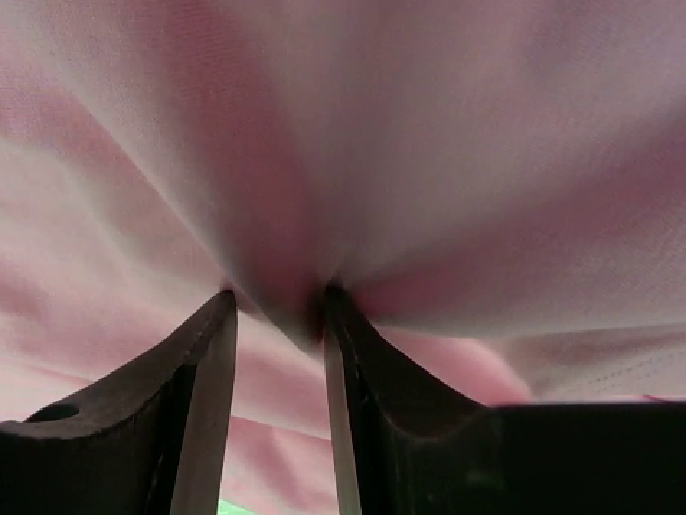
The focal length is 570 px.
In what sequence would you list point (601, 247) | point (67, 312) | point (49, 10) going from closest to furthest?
point (49, 10) < point (601, 247) < point (67, 312)

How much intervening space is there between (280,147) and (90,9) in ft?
0.127

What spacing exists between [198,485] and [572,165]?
0.082 m

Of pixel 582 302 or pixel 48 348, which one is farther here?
pixel 48 348

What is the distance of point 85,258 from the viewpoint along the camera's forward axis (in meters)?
0.139

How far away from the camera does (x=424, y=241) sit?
0.378 ft

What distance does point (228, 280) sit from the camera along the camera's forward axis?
13.5 cm

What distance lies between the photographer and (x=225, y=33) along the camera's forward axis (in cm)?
8.6

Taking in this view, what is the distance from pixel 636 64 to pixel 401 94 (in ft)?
0.111

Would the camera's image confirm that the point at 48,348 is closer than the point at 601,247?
No

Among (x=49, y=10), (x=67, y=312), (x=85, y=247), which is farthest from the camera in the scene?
(x=67, y=312)

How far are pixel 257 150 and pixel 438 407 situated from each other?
56 mm

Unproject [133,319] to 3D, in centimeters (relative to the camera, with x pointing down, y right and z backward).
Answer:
(1.7, -5.9, -15.7)

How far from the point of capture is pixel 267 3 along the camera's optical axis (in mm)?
82

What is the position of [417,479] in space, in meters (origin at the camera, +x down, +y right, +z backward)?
(0.018, 0.006, -0.049)

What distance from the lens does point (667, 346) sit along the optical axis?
12.8 cm

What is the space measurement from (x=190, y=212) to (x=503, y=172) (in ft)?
0.203

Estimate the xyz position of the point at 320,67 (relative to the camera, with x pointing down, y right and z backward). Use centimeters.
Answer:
(-3.0, -0.4, -8.9)

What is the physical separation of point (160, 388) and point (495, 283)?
2.77 inches

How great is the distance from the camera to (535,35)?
8.1cm

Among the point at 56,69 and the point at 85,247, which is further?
the point at 85,247

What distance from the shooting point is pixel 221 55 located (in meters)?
0.089

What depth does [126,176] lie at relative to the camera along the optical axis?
11.6 centimetres
